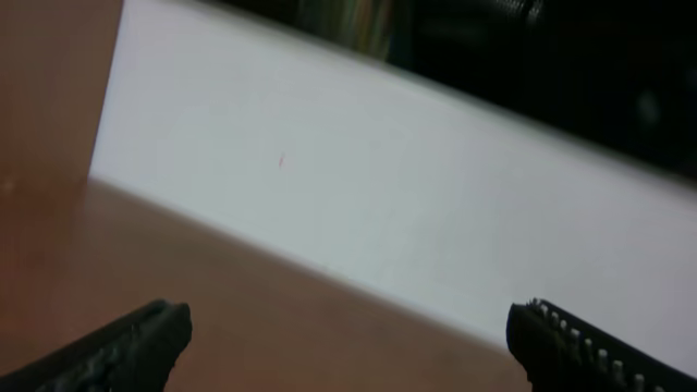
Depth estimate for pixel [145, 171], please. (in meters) ~0.660 m
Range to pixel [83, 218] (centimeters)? ~54.0 cm
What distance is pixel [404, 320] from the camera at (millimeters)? ~618 mm
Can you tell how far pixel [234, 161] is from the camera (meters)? ~0.636 m
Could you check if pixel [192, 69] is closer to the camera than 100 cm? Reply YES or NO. YES
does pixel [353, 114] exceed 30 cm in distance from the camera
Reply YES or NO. YES
